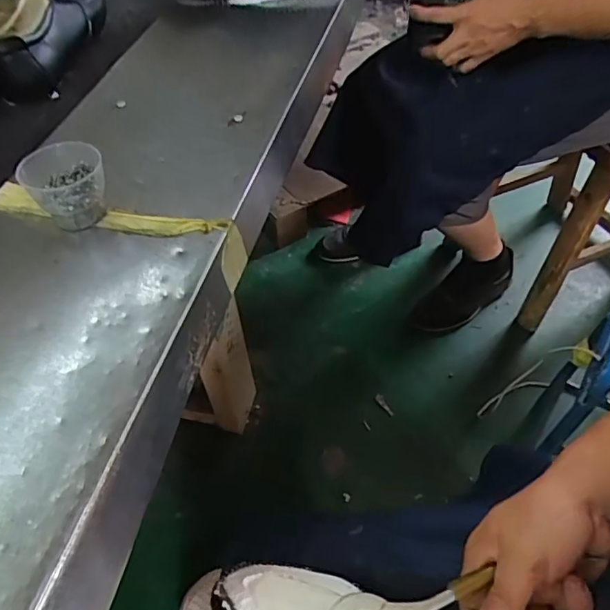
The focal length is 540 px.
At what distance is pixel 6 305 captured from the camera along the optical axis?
39.8cm

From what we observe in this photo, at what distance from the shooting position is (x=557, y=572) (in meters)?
0.342

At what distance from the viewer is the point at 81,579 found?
292 millimetres

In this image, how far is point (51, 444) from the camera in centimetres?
33.2

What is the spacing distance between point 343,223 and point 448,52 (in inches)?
25.97

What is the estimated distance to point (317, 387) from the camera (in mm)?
1126

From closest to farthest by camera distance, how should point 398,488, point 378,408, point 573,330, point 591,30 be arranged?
point 591,30 → point 398,488 → point 378,408 → point 573,330

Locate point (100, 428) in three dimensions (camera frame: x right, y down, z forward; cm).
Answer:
(-12.9, 7.7, 33.7)

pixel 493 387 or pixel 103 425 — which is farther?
pixel 493 387

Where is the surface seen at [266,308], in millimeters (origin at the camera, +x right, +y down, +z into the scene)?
(-87, 7, 1224)

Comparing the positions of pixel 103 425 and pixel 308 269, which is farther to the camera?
pixel 308 269

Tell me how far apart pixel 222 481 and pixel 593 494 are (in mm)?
756

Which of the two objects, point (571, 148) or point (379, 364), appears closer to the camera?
point (571, 148)

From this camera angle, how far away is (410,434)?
3.428 feet

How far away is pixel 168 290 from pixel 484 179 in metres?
0.656

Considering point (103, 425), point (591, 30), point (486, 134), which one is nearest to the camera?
point (103, 425)

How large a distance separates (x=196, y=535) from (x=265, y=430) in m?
0.224

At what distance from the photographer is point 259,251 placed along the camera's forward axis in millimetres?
1380

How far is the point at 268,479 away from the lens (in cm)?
101.3

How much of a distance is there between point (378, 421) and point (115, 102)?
756 mm

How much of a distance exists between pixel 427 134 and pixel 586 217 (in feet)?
1.207

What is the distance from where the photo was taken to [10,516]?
30.7cm

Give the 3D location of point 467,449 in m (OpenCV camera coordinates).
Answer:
(0.306, 0.272, 1.013)
